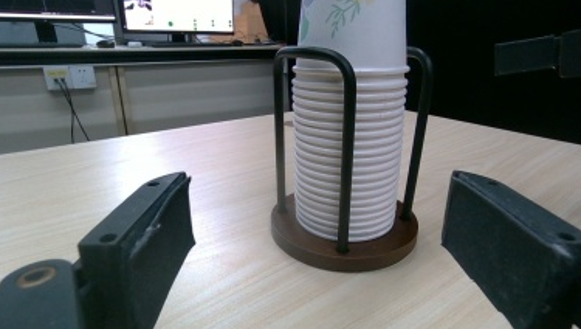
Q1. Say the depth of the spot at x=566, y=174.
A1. 37 cm

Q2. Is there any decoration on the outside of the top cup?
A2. Yes, it has a printed pattern that looks like green leaves.

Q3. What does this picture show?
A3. A stack of white paper cups stands in a holder with a round brown base and black bars on a light wood-grain table, between two dark gripper jaws, with monitors in the background.

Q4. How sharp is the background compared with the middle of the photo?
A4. Slightly softer and less detailed

